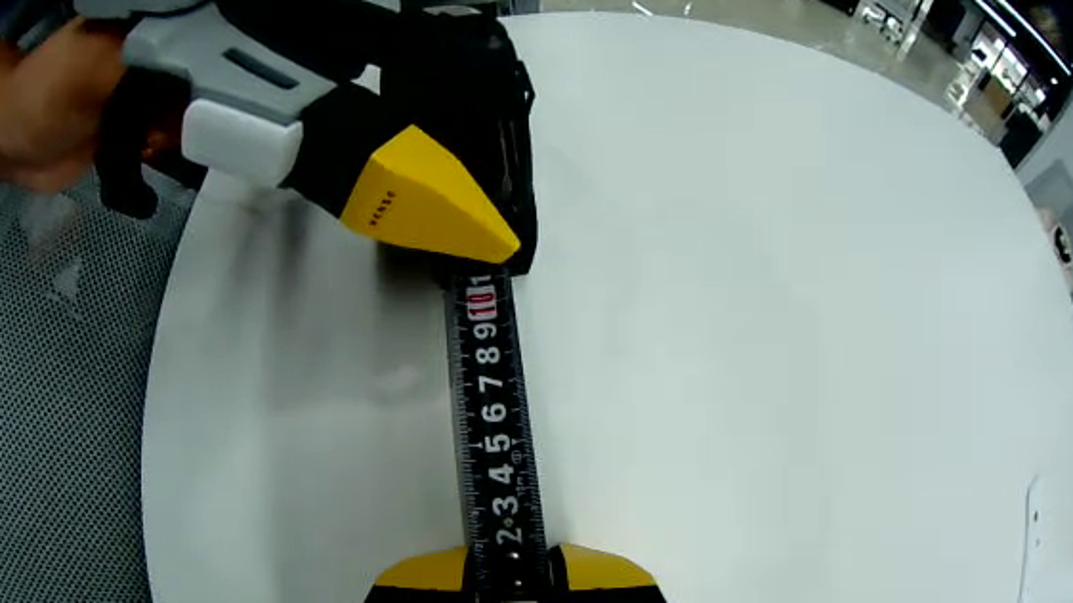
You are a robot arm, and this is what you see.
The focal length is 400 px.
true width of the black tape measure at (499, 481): 0.9 inches
